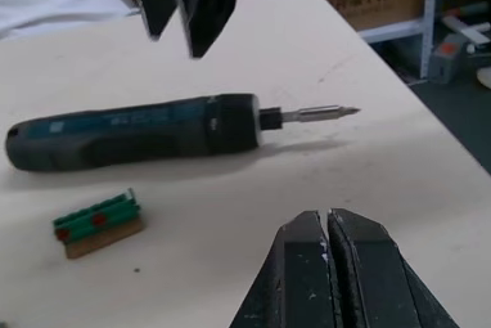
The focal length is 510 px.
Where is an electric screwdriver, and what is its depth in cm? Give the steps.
Position in the image: (221, 122)
Edges: (7, 148), (357, 109)
Size in the image = √((357 − 7)² + (148 − 109)²) = 352 px
Real size ≈ 24.1 cm
Distance from the camera = focal length × real size ÷ size in the image = 510 × 24.1 ÷ 352 = 34.9 cm
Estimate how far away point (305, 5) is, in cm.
54.1
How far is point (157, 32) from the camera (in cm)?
31.8
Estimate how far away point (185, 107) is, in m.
0.34
